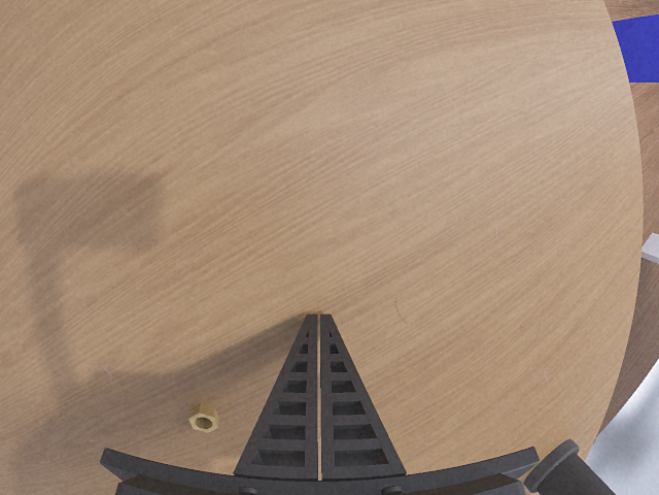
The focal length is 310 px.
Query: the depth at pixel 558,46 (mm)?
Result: ~117 millimetres
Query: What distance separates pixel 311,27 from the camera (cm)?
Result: ~9.4 centimetres
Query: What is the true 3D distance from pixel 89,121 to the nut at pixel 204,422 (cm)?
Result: ~14.1 centimetres
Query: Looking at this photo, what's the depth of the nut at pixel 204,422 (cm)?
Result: ~12.8 centimetres
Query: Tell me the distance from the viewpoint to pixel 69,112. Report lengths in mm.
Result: ~81 millimetres
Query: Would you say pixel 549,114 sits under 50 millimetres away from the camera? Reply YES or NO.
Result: NO
